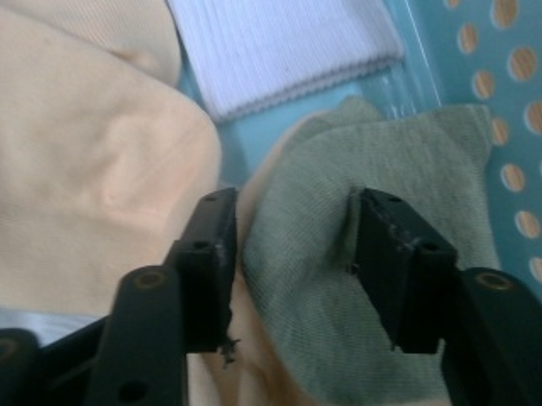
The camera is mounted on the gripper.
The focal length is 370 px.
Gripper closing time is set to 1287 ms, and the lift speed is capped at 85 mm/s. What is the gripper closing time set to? The gripper closing time is set to 1287 ms.
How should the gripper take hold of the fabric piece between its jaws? Pinch a fold of the fabric gently but firmly, then lift it slowly so it doesn't snag or drag other pieces along.
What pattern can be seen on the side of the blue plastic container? Rows of round holes
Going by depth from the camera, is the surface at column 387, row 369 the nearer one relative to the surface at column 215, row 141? Yes.
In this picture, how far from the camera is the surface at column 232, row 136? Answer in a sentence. The surface at column 232, row 136 has a depth from the camera of 12.9 centimeters.
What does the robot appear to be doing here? It seems to be picking up or sorting pieces of soft fabric in a plastic basket.
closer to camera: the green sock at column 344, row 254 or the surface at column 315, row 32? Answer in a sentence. Of the green sock at column 344, row 254 and the surface at column 315, row 32, nearest the camera position is the green sock at column 344, row 254.
